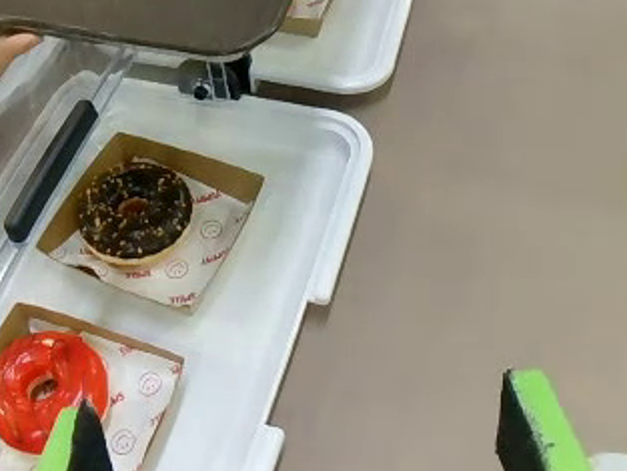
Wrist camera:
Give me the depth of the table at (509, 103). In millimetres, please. 655 millimetres
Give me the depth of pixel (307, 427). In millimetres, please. 493 millimetres
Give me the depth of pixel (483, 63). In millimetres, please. 685 millimetres
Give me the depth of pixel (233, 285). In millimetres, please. 547 millimetres
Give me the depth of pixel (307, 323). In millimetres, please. 537 millimetres
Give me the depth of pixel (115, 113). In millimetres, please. 629 millimetres
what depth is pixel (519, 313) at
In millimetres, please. 539 millimetres
